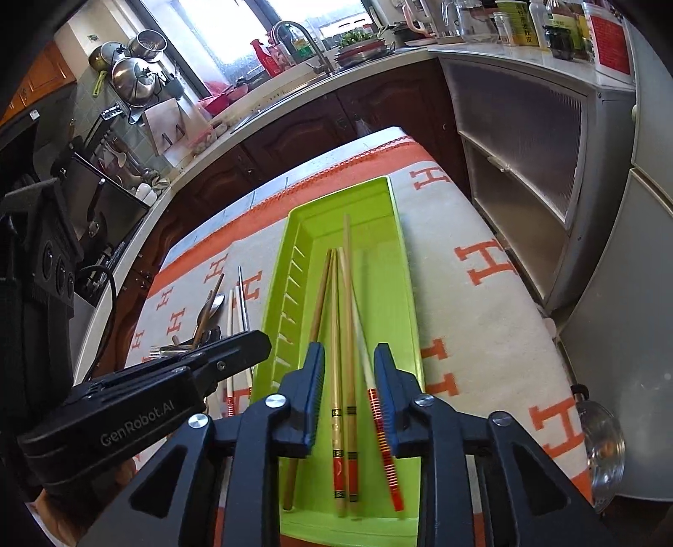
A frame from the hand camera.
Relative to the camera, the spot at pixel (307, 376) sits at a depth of 10 cm.
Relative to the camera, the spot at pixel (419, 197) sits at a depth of 28 cm.
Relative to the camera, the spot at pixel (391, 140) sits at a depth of 40 cm.
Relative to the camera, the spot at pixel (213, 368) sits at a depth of 11 cm.
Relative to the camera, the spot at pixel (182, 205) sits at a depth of 86 cm.
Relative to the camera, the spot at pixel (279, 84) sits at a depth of 100 cm.
